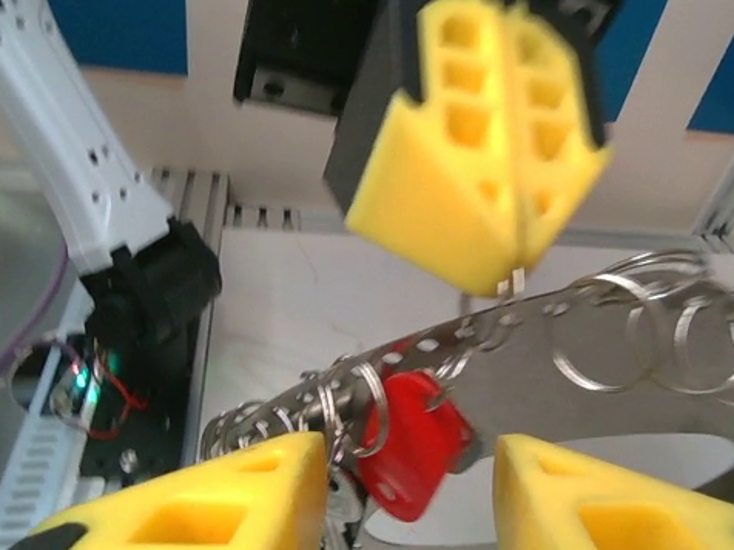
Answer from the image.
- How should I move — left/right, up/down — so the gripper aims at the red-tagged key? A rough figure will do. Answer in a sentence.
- The horizontal and vertical correction to target the red-tagged key is 1 mm left and 23 mm down.
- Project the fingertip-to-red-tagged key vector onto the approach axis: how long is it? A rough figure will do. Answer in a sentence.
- The remaining forward travel before the fingers are even with the red-tagged key is 18 mm.
